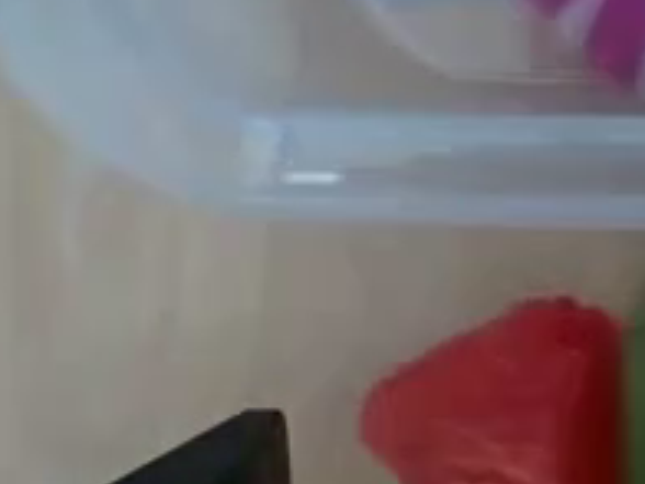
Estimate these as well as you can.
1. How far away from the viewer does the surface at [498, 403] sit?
Approximately 10.8cm.
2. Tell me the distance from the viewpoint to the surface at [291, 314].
Approximately 13.6cm.
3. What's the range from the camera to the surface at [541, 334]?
Approximately 11.1cm.
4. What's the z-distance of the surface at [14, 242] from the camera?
Approximately 14.4cm.
